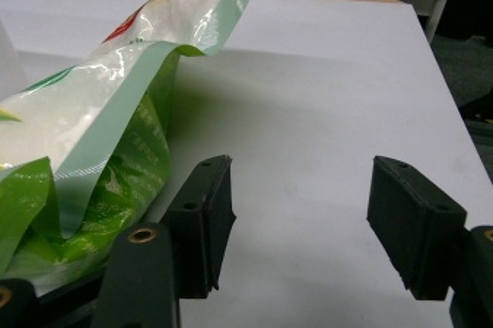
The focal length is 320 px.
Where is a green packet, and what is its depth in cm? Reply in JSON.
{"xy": [66, 150], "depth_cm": 8.4}
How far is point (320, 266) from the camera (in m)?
0.130
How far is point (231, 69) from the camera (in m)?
0.239
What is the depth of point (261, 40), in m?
0.275
